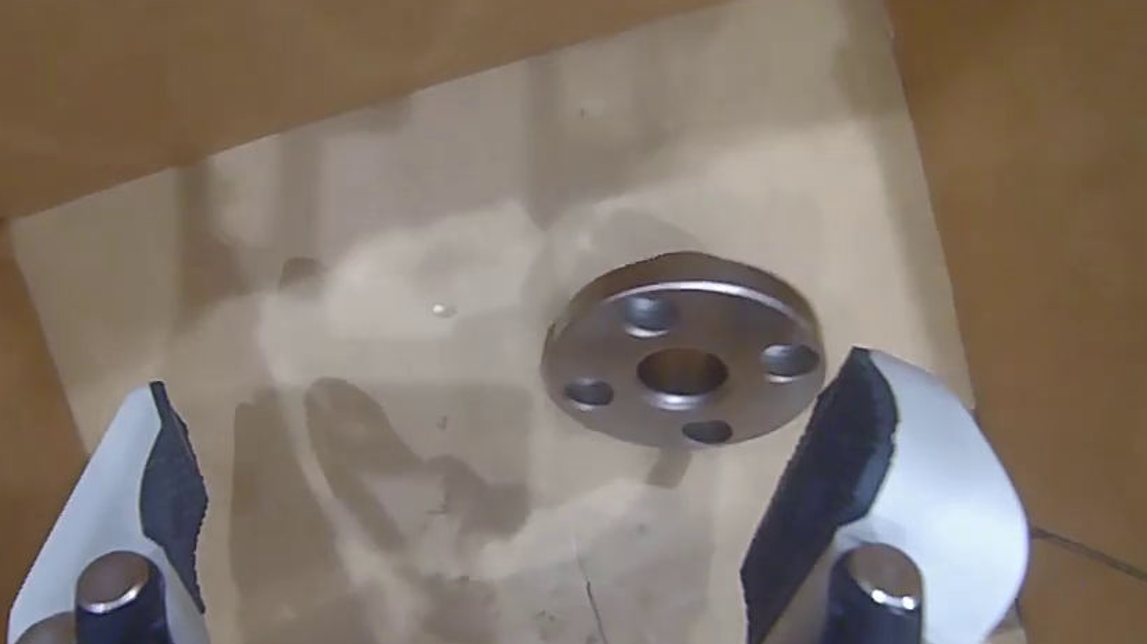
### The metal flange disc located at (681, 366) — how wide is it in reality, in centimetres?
5.6cm, roughly.

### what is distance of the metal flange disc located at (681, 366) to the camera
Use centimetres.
I'd say 14.8cm.

